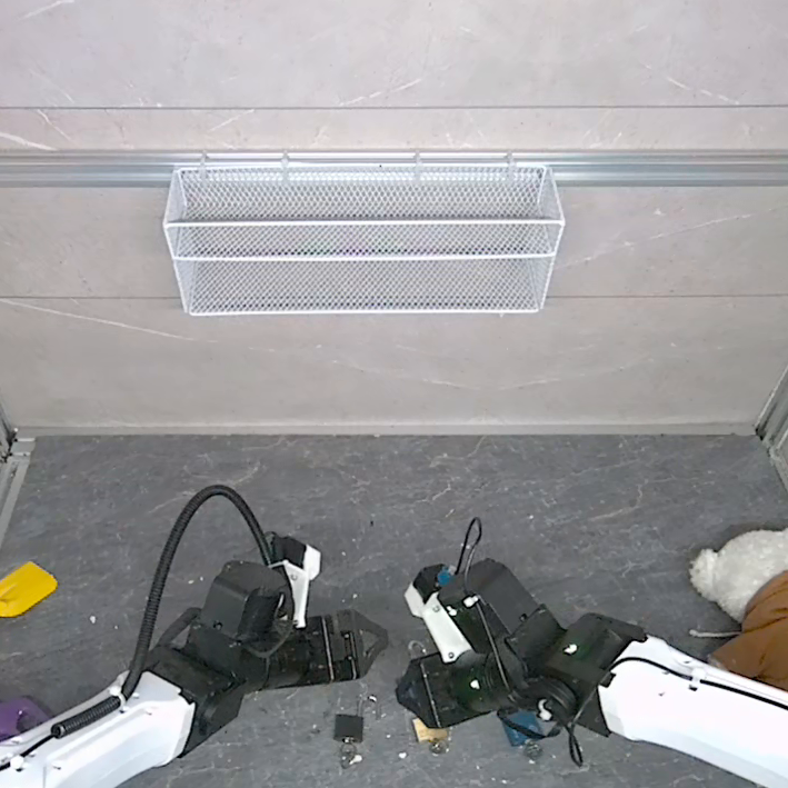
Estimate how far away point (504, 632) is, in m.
0.65
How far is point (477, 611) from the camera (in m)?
0.67
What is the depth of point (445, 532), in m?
1.11
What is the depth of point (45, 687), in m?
0.97
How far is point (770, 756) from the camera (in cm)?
49.9
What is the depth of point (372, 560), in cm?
108.9
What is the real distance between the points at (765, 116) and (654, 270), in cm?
21.3
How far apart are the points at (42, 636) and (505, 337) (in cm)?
73.4
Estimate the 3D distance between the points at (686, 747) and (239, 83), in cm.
78.3
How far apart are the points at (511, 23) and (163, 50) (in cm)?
36.2
